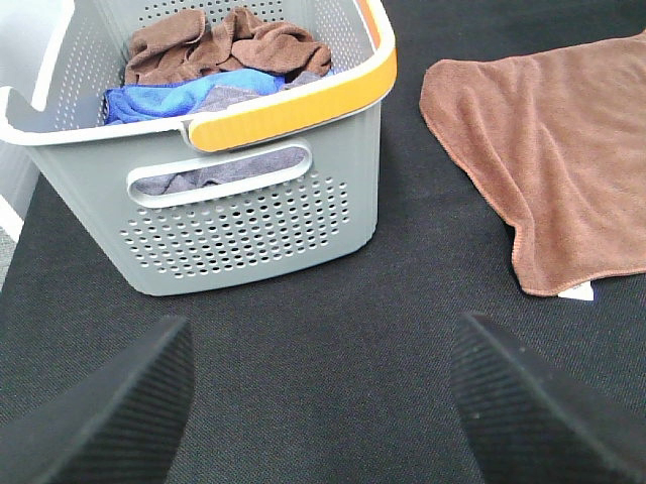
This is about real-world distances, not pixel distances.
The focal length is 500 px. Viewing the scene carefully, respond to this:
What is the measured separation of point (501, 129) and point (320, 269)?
10.20 inches

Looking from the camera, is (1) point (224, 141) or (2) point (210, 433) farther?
(2) point (210, 433)

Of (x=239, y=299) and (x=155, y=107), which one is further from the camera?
(x=155, y=107)

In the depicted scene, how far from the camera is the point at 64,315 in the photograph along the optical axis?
43.5 centimetres

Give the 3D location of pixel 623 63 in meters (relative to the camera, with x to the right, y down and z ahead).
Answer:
(0.358, -0.186, 0.595)

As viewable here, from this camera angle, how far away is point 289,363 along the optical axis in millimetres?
386

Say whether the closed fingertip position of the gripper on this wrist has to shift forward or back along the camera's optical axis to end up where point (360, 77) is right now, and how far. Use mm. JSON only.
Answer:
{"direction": "forward", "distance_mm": 178}

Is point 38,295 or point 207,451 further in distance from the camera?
point 38,295

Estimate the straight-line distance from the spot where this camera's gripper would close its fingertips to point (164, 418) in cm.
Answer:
3.8

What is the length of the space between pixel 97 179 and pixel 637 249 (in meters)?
0.42

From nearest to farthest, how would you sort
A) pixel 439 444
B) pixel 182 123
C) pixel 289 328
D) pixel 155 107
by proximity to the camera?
pixel 182 123 < pixel 439 444 < pixel 289 328 < pixel 155 107

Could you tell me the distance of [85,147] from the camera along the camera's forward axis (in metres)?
0.30

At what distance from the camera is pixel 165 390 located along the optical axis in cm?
10.0

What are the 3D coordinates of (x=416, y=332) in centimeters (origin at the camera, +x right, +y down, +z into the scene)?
(7.5, 8.9, 39.4)

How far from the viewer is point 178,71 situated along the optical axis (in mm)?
557

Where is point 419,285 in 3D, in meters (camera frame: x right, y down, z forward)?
(0.083, 0.056, 0.421)

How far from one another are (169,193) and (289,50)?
0.27 m

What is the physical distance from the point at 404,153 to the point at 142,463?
1.536 feet

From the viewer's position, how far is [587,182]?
1.565 feet

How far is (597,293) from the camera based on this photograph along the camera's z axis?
0.40 metres

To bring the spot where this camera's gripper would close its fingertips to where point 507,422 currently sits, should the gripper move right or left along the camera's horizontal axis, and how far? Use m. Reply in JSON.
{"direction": "right", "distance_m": 0.034}

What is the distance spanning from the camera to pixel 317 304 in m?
0.42

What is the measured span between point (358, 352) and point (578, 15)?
1.868 ft

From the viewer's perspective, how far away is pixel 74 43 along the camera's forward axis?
1.539 feet

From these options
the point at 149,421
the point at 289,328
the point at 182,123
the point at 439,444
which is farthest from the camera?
the point at 289,328

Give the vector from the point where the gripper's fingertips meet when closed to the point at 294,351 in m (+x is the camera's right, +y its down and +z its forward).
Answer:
(-0.021, 0.072, 0.272)

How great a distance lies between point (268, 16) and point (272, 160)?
12.75 inches
